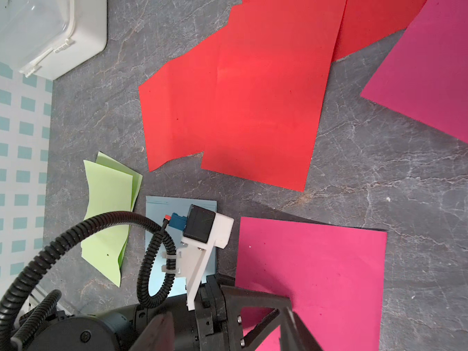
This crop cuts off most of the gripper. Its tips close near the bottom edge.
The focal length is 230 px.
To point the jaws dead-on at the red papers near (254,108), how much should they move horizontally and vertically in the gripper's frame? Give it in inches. 1.5 right, 2.1 up
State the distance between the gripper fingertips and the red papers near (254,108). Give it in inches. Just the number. 10.3
